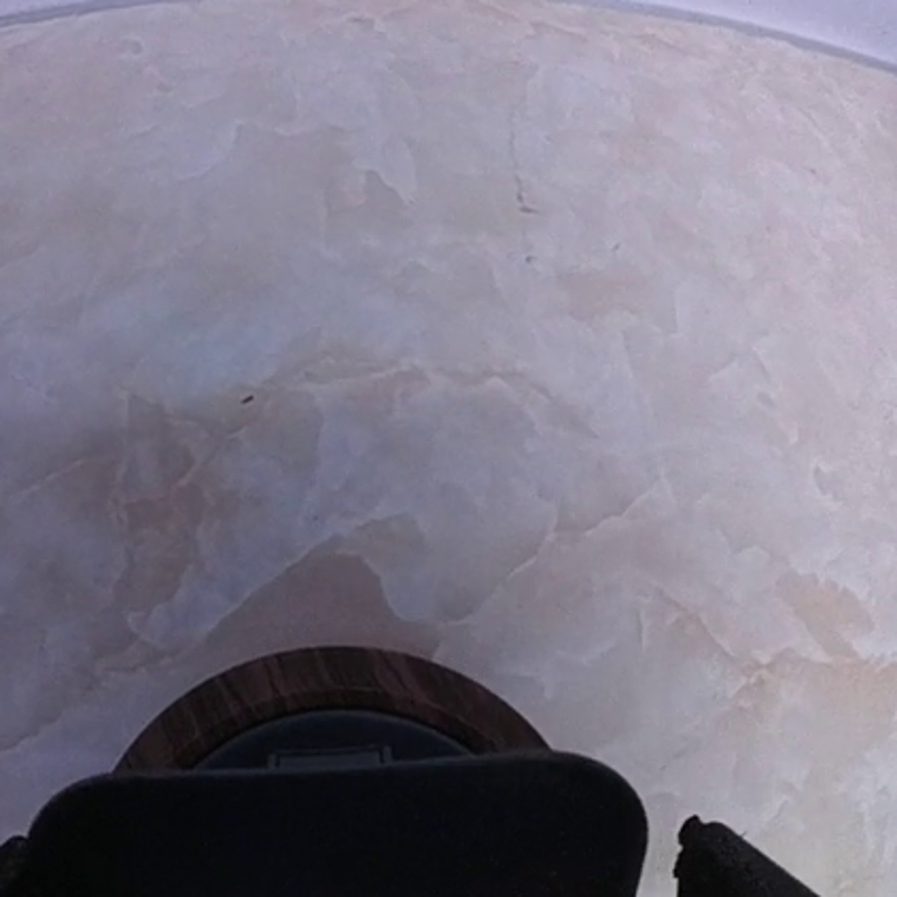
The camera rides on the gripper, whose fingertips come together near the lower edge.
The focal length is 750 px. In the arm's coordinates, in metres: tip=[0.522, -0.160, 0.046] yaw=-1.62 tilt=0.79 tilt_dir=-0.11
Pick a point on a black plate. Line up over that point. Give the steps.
Black plate: pixel (333, 883)
Where the gripper would land: (365, 880)
Gap right in the image: about -0.005 m
Gap up in the image: about 0.005 m
Image right, in the arm's axes = (cos(yaw), sin(yaw)) = (cos(-1.62), sin(-1.62)) = (-0.049, -0.999)
Image up, in the arm's axes = (-sin(yaw), cos(yaw)) = (0.999, -0.049)
Move = gap right * image right + gap up * image up = -0.005 * (-0.049, -0.999) + 0.005 * (0.999, -0.049) = (0.005, 0.005) m
Target = tip + move = (0.522, -0.160) + (0.005, 0.005) = (0.527, -0.155) m
Distance to move = sqrt(0.005^2 + 0.005^2) = 0.007 m
Already lined up (within 0.02 m)? 0.007 < 0.02, so yes
